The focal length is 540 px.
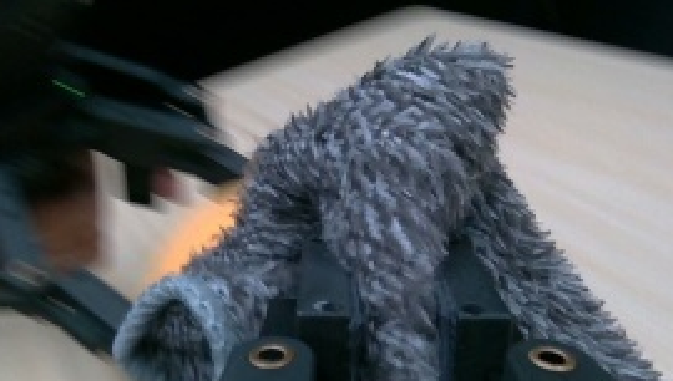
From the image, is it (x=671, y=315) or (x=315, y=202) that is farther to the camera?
(x=671, y=315)

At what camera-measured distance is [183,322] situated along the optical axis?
0.097 m

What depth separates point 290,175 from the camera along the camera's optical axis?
97mm

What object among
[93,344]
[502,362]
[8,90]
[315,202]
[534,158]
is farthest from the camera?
[534,158]

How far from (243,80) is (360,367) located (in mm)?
557

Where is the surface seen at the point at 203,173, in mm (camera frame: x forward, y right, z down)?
(201, -49, -6)

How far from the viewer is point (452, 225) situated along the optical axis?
3.61 inches

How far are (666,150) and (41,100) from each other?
38.2 centimetres

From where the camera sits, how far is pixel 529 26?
155.3 cm

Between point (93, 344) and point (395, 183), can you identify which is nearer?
point (395, 183)

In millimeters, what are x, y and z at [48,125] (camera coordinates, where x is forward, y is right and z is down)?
(189, -100, -23)

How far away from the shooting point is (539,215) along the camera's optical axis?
0.336 m

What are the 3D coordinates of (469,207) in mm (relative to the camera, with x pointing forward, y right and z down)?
(98, 24, 3)

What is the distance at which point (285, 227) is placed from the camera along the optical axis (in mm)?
99

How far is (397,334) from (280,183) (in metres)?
0.037

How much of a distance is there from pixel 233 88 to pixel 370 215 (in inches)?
20.81

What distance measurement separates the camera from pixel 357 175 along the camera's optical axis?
8.9cm

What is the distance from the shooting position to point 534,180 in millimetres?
368

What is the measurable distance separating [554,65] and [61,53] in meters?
0.457

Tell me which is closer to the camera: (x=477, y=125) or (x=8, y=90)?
(x=477, y=125)

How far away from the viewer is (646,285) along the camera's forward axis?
27.6cm

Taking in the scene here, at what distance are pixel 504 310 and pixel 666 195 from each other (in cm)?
31.8

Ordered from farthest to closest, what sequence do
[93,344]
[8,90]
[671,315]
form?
1. [671,315]
2. [8,90]
3. [93,344]
